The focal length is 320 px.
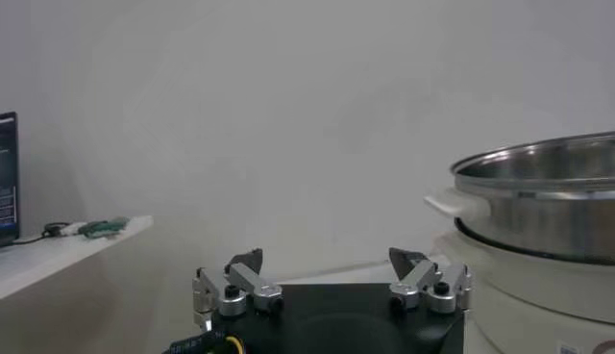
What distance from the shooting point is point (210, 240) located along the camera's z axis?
696 mm

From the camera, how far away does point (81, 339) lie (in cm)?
74.3

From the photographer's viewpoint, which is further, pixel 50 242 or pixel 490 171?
pixel 50 242

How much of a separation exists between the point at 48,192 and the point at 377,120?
735 mm

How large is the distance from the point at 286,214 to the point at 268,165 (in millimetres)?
110

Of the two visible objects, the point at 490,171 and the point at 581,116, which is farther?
the point at 581,116

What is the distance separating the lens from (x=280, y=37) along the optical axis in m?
0.629

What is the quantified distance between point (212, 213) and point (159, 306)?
26.1 cm

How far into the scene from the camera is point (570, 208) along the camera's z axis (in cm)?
26.2

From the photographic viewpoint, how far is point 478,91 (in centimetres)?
62.9

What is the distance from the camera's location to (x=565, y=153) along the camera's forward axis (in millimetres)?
451

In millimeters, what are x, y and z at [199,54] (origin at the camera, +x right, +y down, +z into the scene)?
(-226, -255, 639)

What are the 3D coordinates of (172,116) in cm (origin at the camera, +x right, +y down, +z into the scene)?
(-29.0, -13.2, 65.9)

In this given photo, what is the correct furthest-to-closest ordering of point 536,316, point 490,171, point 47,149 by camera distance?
point 47,149, point 490,171, point 536,316

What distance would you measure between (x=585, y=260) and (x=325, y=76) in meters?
0.506

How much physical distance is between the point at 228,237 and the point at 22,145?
488 mm

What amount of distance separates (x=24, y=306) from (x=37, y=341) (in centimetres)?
9.0

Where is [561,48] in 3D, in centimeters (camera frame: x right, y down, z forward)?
(49.0, -25.6, 61.0)

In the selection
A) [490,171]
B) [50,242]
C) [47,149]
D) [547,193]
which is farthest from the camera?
[47,149]

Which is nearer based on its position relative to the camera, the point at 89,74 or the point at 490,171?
the point at 490,171

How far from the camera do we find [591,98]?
62.1 centimetres

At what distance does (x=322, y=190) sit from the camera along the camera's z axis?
2.202 ft

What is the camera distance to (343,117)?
64.7 cm
